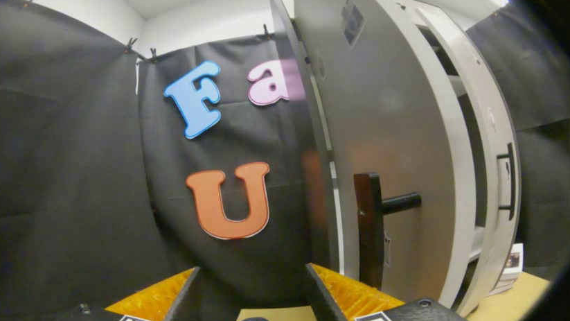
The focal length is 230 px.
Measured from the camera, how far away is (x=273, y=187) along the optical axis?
0.816 m

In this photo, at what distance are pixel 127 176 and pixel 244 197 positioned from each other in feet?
1.449

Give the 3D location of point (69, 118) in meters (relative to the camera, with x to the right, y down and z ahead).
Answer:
(-0.626, -0.157, 0.409)

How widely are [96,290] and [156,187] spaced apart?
0.508 metres

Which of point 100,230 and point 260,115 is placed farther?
point 260,115

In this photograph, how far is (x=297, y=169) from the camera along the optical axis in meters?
0.827

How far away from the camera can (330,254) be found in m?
0.307

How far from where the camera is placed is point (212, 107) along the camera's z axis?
81.5 cm

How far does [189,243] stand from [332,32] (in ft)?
2.909

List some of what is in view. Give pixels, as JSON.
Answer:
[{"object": "black cloth wall", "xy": [41, 181]}]

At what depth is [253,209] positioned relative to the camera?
803mm

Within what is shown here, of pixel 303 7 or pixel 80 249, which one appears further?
pixel 80 249

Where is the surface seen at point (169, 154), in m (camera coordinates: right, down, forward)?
(-0.449, -0.029, 0.780)

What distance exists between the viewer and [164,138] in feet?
2.552

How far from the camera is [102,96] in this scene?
0.537 m

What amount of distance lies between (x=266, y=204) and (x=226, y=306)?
0.574 metres

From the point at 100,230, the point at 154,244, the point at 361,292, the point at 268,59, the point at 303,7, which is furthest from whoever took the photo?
the point at 268,59

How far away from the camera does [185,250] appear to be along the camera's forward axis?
2.486ft
